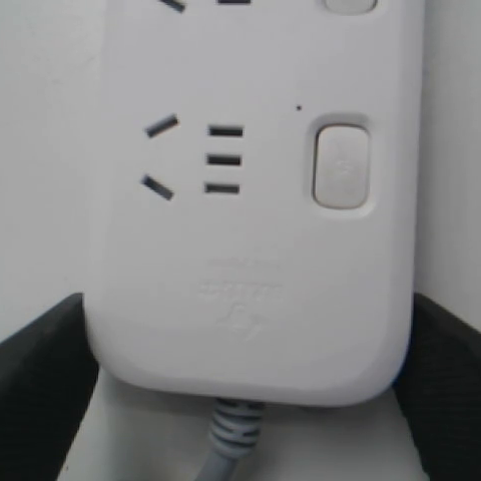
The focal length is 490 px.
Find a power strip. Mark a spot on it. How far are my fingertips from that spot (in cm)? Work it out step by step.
Where the fingertips would meet: at (250, 349), depth ≈ 12.0 cm
Power strip: at (251, 278), depth ≈ 10.2 cm
Ahead = object depth - fingertip depth = 10.2 - 12.0 = -1.8 cm
Right of the fingertips ≈ 0.0 cm
Down from the fingertips ≈ -1.9 cm
Total distance = √(ahead² + right² + down²) = √((-1.8)² + 0.0² + (-1.9)²) = 2.6 cm
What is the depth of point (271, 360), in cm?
10.0
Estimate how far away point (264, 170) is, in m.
0.104
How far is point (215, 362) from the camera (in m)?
0.101
